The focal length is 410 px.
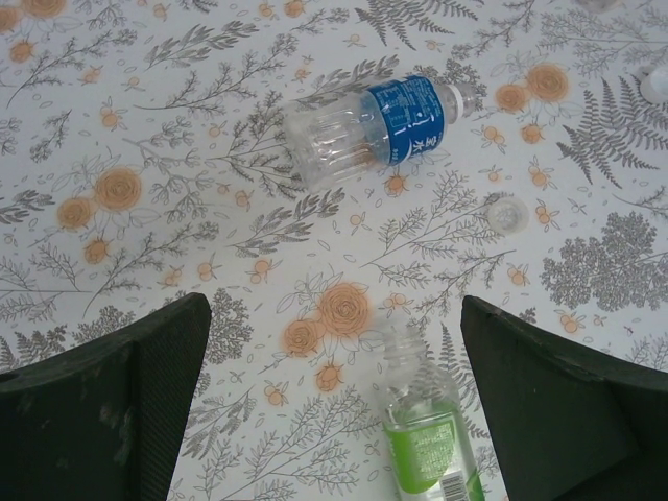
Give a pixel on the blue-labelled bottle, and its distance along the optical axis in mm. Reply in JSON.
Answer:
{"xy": [365, 127], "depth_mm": 337}

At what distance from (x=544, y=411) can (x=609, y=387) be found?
0.084 feet

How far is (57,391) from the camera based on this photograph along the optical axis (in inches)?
2.65

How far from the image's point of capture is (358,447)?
325 mm

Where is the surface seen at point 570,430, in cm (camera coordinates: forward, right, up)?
(8.0, 4.7, -3.5)

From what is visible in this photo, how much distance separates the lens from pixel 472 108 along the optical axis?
37.5cm

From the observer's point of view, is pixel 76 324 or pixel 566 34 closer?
pixel 76 324

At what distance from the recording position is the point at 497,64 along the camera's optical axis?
15.36 inches

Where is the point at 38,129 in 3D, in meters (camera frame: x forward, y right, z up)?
(0.360, -0.260, 0.108)

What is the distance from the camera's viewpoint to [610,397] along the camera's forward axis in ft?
0.220

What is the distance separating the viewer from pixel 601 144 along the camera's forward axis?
380 millimetres

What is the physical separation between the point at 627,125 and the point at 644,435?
0.427 metres

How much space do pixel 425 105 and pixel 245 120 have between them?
0.525 feet

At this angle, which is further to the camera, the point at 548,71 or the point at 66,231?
the point at 548,71

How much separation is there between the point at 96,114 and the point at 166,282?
16.8 cm

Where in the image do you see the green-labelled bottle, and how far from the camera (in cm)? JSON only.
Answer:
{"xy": [428, 444], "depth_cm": 27.3}

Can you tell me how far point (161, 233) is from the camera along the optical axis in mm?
348

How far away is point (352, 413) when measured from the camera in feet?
1.081

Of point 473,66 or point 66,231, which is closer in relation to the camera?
point 66,231
